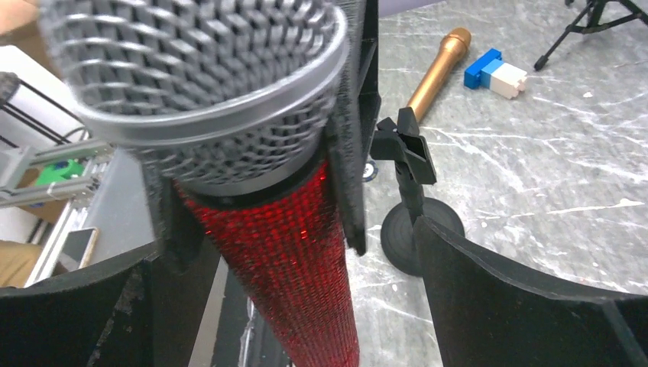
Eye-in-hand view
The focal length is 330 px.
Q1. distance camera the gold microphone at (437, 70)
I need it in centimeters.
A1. 55.3 centimeters

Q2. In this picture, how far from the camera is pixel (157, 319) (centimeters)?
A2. 9.4 centimeters

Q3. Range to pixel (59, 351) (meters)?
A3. 0.062 meters

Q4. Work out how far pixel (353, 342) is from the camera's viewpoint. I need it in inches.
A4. 7.0 inches

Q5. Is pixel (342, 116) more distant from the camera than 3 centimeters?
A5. Yep

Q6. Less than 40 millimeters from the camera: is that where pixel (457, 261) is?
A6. Nope

